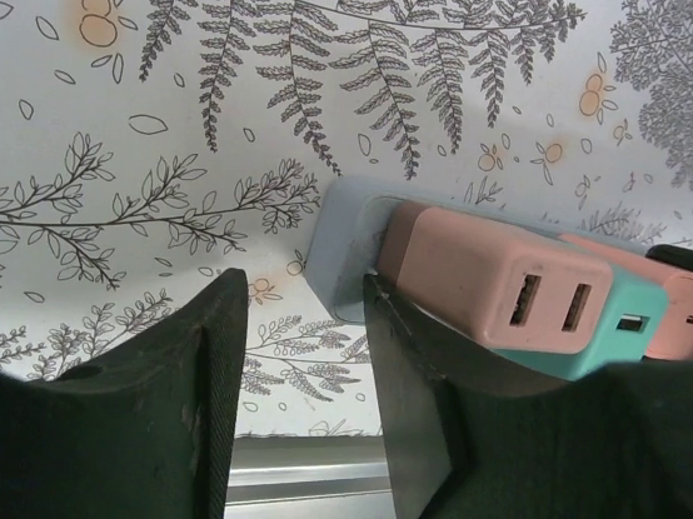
<question>teleop check: sideways distance from claw to the teal plug at pixel (636, 307), in centimeters?</question>
<answer>8.8 cm to the right</answer>
